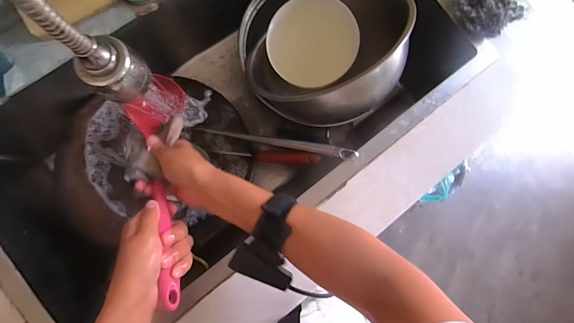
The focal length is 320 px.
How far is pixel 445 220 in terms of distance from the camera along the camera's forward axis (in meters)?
1.308

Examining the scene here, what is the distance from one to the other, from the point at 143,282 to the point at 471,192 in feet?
4.432

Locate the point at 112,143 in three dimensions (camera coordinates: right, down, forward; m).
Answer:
(-0.322, -0.034, 0.575)

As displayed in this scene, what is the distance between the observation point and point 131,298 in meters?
0.291

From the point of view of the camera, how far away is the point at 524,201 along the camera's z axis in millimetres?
1306

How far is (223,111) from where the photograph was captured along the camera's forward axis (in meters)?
0.586

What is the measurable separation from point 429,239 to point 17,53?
53.04 inches

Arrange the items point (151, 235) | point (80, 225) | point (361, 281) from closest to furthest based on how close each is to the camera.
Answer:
point (361, 281), point (151, 235), point (80, 225)

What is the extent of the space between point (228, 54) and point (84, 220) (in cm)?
41.2

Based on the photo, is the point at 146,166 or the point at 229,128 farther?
the point at 229,128

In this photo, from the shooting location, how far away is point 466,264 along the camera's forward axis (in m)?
1.326

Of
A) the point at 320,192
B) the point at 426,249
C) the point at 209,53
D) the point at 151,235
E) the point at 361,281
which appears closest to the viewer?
the point at 361,281

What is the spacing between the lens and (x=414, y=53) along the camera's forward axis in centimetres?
58.9

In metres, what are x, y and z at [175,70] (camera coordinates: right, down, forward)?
(-0.236, -0.193, 0.654)

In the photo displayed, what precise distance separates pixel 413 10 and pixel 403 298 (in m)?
0.361

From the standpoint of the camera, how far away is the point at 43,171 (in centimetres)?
50.7

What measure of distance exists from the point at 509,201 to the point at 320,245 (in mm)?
1327

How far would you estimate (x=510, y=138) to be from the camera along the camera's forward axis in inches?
56.05

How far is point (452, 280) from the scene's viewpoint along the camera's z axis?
1.302m

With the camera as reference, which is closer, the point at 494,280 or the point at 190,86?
the point at 190,86

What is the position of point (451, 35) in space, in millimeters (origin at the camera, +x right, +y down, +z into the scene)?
(267, -206, 506)

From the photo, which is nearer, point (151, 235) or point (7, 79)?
point (151, 235)

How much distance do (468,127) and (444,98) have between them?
2.22 inches
